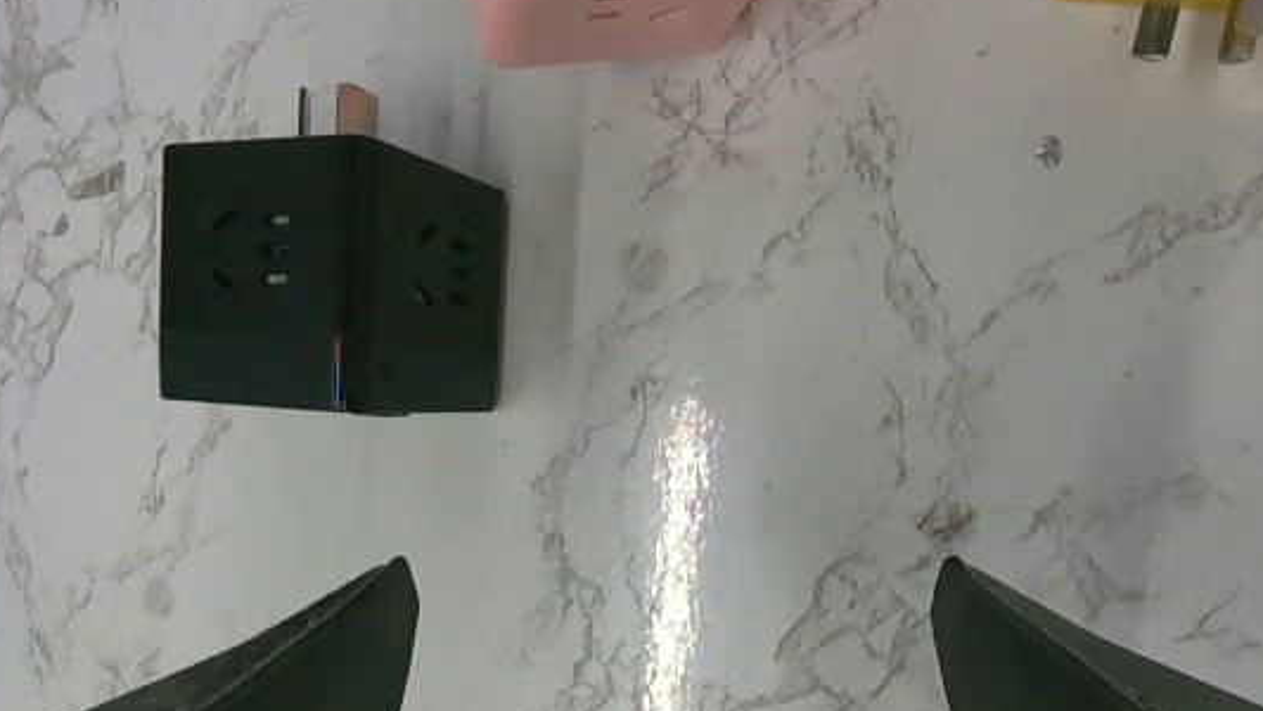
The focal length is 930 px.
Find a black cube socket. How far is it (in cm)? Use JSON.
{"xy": [332, 266], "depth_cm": 19.3}
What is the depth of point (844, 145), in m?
0.215
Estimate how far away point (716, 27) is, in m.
0.212
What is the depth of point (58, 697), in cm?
31.5
